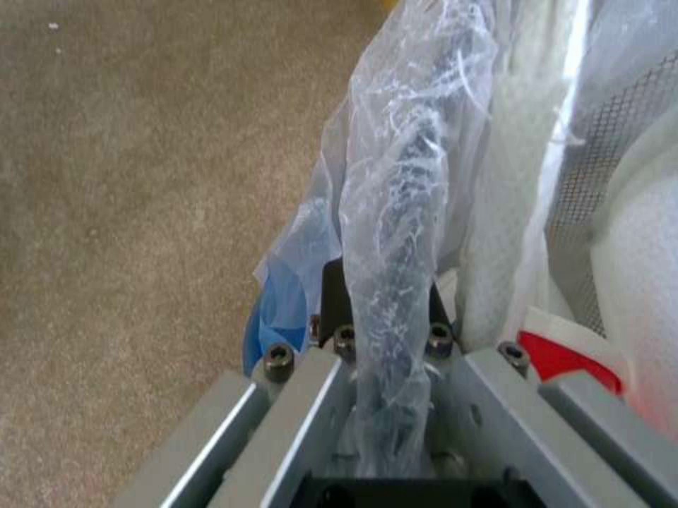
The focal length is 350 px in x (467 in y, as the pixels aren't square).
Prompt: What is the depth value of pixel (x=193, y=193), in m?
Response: 0.432m

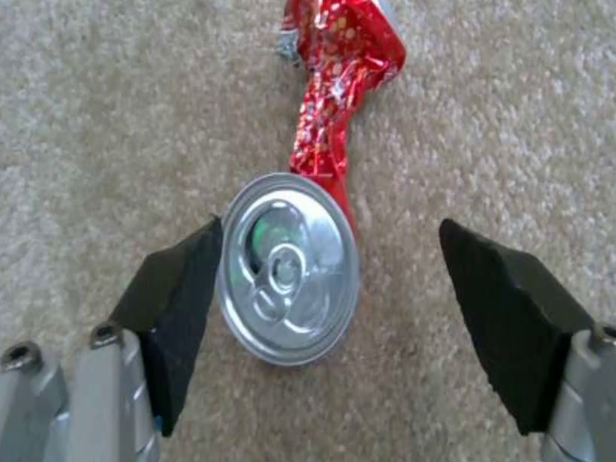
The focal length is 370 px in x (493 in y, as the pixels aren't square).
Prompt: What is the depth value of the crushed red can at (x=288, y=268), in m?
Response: 0.141m

